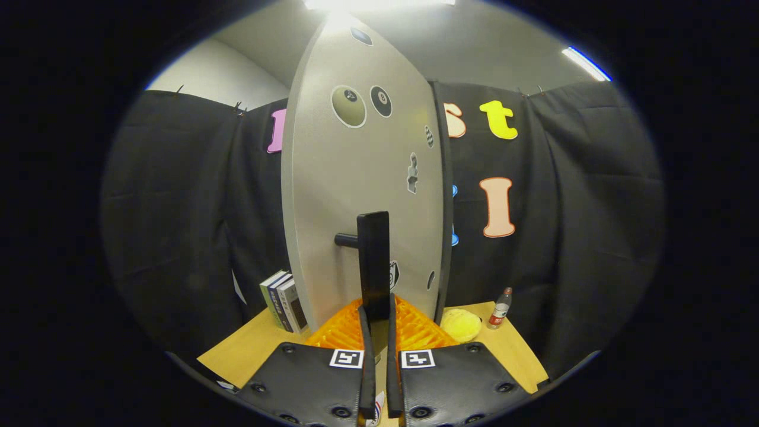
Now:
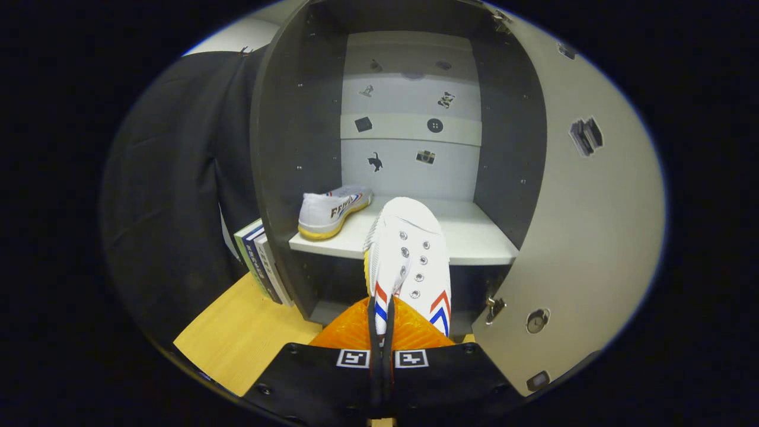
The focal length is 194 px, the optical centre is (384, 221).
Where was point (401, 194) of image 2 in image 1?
hidden
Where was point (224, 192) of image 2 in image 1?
[234, 248]
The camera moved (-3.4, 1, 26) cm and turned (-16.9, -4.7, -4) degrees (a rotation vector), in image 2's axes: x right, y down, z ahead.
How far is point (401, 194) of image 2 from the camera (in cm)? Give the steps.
Match in image 1: hidden, so can't triangulate
Estimated depth ≈ 49.1 cm
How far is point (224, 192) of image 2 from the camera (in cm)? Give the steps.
Match in image 1: (234, 248)
Lens distortion: too large to triangulate
Estimated depth ≈ 68.8 cm
